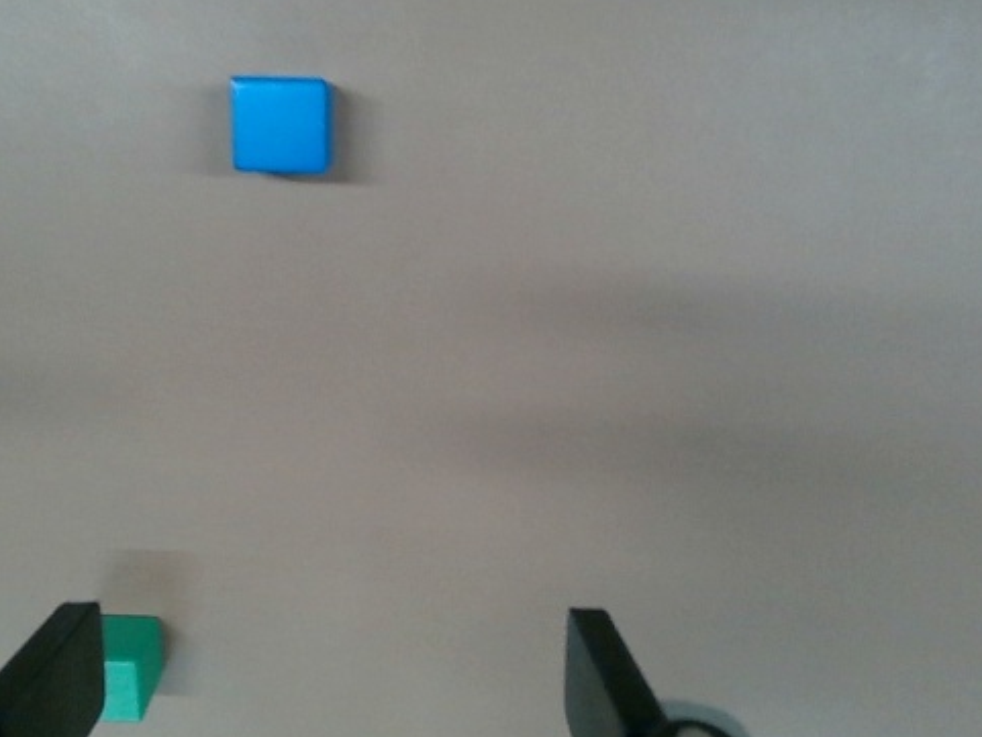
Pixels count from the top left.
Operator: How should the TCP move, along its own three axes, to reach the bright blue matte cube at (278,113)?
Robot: left 49 mm / up 150 mm / forward 279 mm
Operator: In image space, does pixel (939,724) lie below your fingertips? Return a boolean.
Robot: true
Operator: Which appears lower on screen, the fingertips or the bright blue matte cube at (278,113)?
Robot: the fingertips
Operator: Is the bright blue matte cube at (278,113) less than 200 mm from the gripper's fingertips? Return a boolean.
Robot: false
